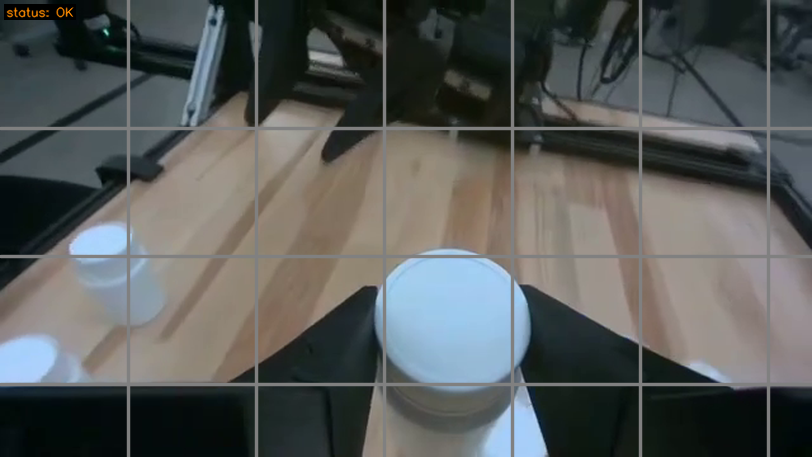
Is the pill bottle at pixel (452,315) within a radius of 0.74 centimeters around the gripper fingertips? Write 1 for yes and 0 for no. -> 0
